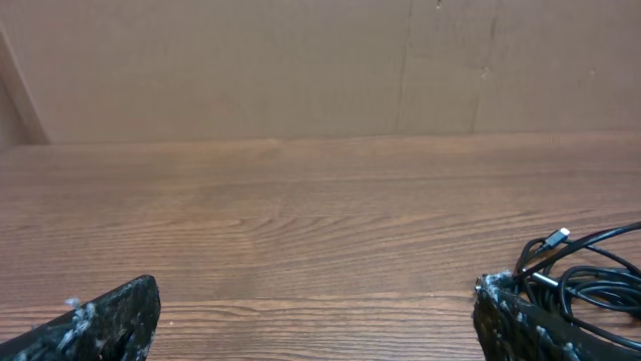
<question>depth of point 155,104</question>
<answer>~0.590 m</answer>
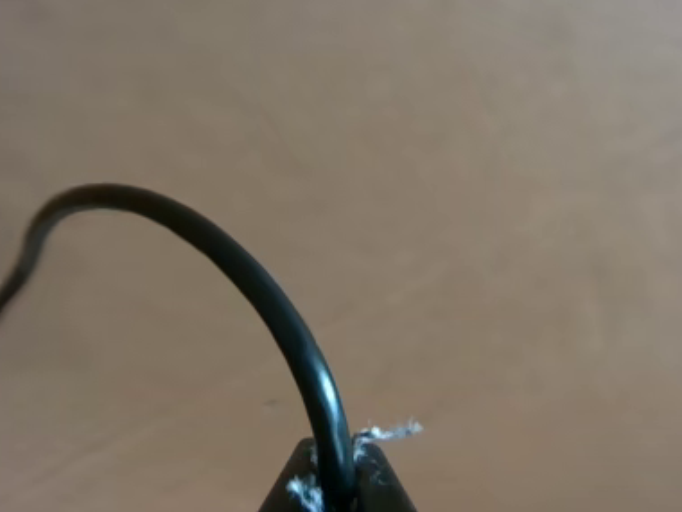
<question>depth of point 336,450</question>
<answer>~0.082 m</answer>
